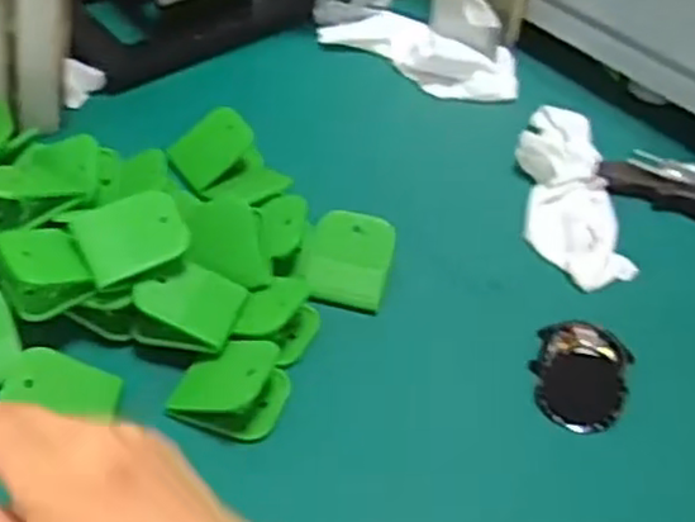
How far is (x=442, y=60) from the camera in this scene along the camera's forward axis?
0.639 meters

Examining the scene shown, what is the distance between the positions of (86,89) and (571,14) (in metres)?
0.376

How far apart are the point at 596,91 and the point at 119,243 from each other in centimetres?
40.8

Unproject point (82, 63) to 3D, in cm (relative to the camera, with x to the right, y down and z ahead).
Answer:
(-19.2, -14.3, 61.5)

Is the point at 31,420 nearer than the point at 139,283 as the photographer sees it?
Yes

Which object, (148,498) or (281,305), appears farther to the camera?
(281,305)

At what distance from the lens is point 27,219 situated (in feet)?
1.596

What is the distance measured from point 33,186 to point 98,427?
20.3 centimetres

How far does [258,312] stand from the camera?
1.543 ft

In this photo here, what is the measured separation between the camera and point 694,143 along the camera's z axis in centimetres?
60.9

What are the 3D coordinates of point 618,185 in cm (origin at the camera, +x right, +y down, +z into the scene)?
(17.7, -4.9, 56.2)

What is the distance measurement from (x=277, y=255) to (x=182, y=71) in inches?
9.90

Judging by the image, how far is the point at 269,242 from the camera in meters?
0.496

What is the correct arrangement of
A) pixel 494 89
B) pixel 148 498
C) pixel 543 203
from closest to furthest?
1. pixel 148 498
2. pixel 543 203
3. pixel 494 89

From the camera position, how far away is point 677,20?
575 mm

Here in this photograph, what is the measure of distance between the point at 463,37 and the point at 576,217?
0.182 metres

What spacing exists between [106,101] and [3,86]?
0.313 ft

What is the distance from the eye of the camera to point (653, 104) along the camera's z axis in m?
0.630

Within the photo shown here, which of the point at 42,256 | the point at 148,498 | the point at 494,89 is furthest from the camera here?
the point at 494,89

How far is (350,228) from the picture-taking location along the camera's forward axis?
0.508 metres

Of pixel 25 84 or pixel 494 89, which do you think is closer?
pixel 25 84

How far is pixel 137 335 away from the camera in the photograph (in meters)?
0.469

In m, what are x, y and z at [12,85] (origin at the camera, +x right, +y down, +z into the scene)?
(-0.223, -0.116, 0.560)
